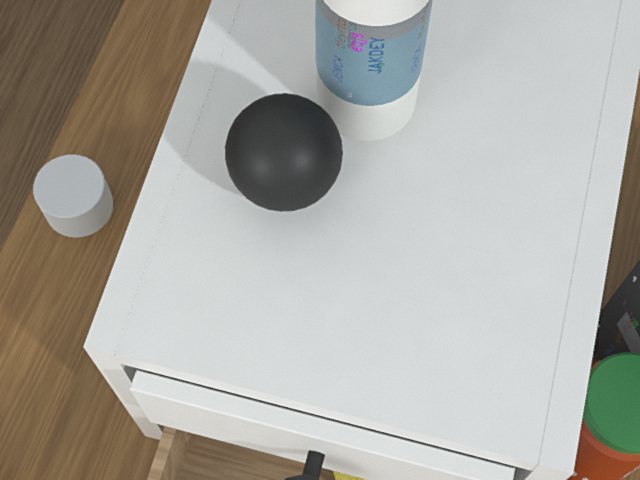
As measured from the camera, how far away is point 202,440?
73.1cm

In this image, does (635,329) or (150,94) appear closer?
(635,329)

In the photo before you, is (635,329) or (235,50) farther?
(635,329)

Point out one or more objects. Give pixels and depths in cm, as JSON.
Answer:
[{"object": "ball", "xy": [283, 152], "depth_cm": 53.4}]

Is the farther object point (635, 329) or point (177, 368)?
point (635, 329)

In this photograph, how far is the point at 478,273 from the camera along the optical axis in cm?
57.3

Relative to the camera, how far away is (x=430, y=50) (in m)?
0.632

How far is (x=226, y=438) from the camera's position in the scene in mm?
622

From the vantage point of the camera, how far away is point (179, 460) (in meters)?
0.709

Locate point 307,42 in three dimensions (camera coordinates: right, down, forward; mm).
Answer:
(-8, -122, 634)

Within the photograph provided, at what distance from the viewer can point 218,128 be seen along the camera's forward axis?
24.02 inches

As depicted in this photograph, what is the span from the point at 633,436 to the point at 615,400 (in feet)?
0.078

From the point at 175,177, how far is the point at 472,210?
0.172 metres

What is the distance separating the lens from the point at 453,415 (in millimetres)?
541

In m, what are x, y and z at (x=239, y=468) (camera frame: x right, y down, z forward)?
(-0.056, 0.160, 0.723)

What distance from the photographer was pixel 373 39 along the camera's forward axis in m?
0.512

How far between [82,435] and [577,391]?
37.8 cm

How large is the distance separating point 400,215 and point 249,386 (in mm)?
130
